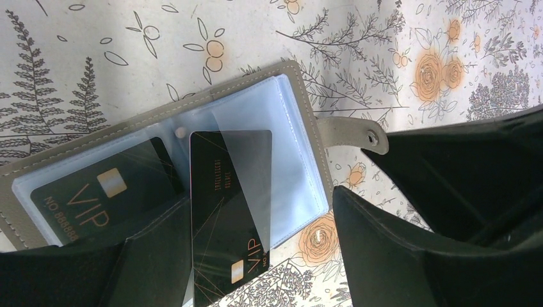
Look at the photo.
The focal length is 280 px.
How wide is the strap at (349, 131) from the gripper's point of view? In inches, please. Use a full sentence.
To grasp the strap at (349, 131), the gripper must open about 0.7 in.
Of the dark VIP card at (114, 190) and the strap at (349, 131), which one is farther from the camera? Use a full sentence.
Between the strap at (349, 131) and the dark VIP card at (114, 190), the one lying at greater depth is the strap.
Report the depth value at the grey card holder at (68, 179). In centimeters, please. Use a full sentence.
Seen from the camera, the grey card holder at (68, 179) lies at a depth of 11.1 cm.
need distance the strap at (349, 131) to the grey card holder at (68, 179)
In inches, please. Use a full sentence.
Between the strap at (349, 131) and the grey card holder at (68, 179), the distance is 5.8 in.
